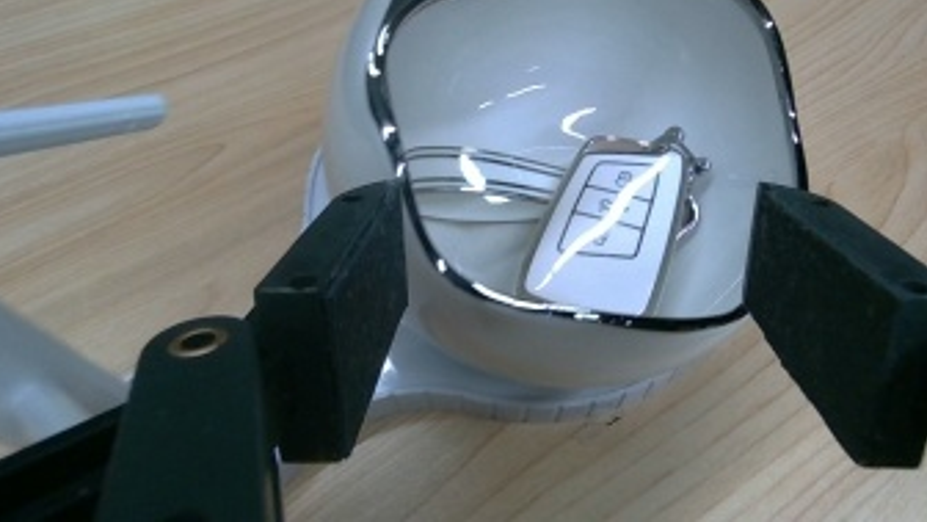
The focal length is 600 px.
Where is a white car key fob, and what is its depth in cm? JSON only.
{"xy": [619, 219], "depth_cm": 17.7}
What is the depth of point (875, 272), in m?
0.072
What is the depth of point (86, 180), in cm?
23.4
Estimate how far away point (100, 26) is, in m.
0.283
